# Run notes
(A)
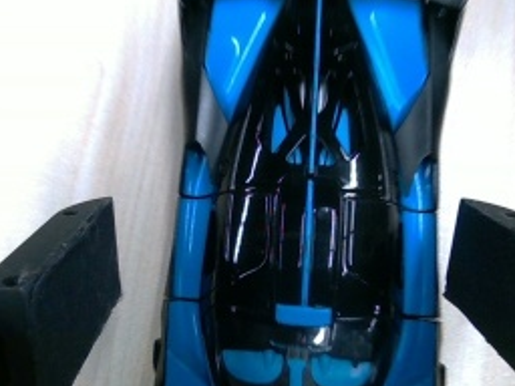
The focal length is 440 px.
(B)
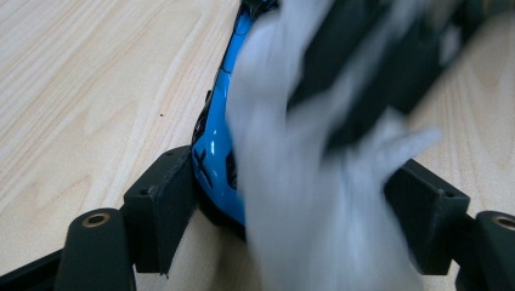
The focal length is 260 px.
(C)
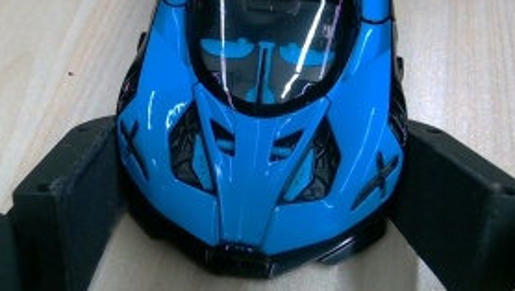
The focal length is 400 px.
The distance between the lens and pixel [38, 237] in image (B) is 10.4 cm.
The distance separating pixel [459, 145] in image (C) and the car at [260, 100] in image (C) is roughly 3.9 cm.
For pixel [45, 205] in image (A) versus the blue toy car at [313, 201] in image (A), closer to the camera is the blue toy car at [313, 201] in image (A).
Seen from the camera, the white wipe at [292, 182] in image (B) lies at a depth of 6.3 cm.
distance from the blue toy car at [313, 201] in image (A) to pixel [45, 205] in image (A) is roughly 8.3 cm
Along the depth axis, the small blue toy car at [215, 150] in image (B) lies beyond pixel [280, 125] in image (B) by 2.0 cm.
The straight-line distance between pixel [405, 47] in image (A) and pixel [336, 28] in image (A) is 1.6 cm.
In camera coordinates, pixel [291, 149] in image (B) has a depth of 6.3 cm.
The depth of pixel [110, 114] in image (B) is 13.0 cm.
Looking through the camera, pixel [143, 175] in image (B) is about 7.1 cm away.
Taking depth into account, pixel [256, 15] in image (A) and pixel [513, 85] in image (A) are 8.2 cm apart.
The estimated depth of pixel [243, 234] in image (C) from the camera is 7.9 cm.
